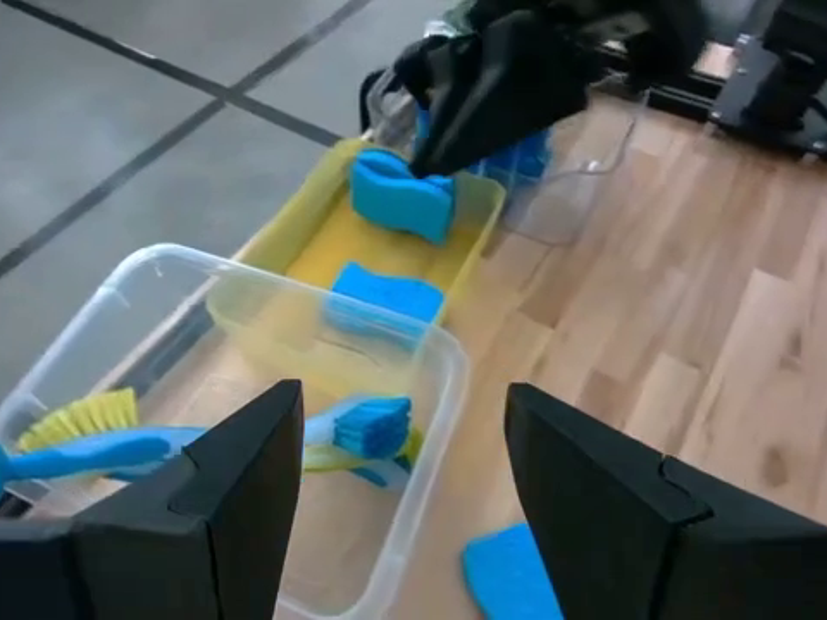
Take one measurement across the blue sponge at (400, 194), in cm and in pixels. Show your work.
Physical size: about 10.8 cm
Opposite edges: (352, 178), (453, 212)
Size in pixels = sqrt((453 - 352)^2 + (212 - 178)^2) = 107 px
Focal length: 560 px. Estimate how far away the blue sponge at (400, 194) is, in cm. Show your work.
Depth = focal length * physical size / size in pixels = 560 * 10.8 / 107 = 56.5 cm
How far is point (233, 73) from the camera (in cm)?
231.8
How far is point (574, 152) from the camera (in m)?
0.66
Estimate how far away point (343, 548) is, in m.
0.42
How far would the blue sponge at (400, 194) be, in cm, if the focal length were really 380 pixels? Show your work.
Depth = focal length * physical size / size in pixels = 380 * 10.8 / 107 = 38.4 cm
